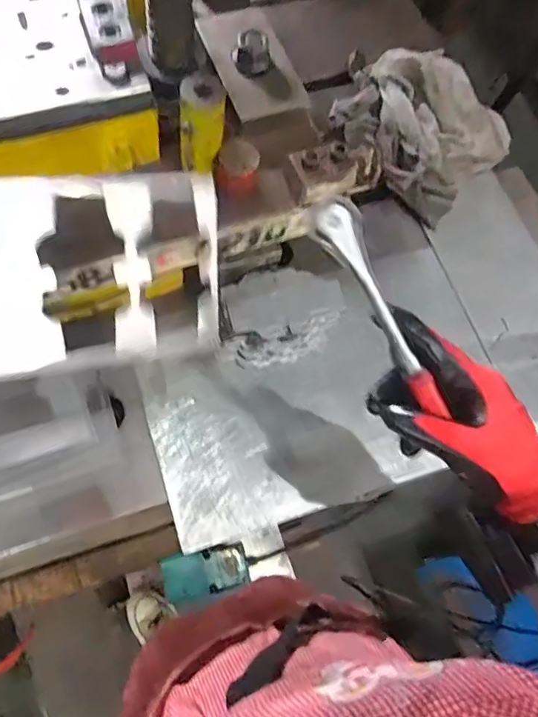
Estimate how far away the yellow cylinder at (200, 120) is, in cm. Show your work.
Edges: (203, 68), (203, 173)
Real size ≈ 9.5 cm
Apparent size = 173 − 68 = 105 px
Focal length ≈ 530 px
Distance from the camera = focal length × real size ÷ apparent size = 530 × 9.5 ÷ 105 = 48.0 cm
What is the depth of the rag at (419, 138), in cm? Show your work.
Edges: (355, 54), (472, 177)
Real size ≈ 22.4 cm
Apparent size = √((472 − 355)² + (177 − 54)²) = 170 px
Distance from the camera = focal length × real size ÷ apparent size = 530 × 22.4 ÷ 170 = 69.8 cm
